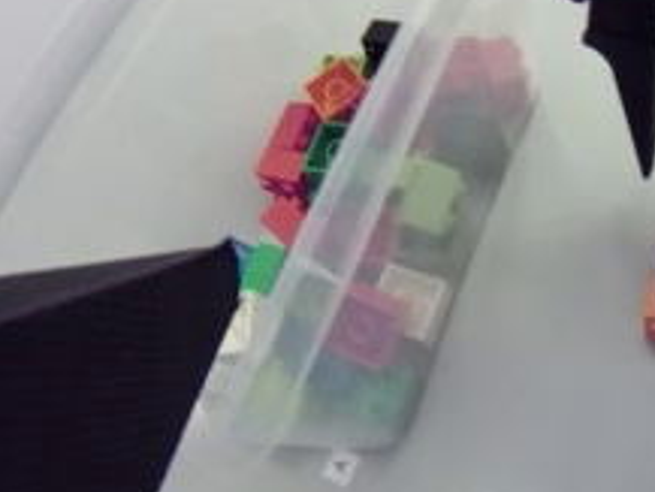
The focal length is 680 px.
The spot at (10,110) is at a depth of 28.2cm.
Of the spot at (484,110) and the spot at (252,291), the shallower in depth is the spot at (484,110).
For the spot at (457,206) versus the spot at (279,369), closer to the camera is the spot at (279,369).
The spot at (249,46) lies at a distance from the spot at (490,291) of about 18.8cm.
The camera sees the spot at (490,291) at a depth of 34.5cm.
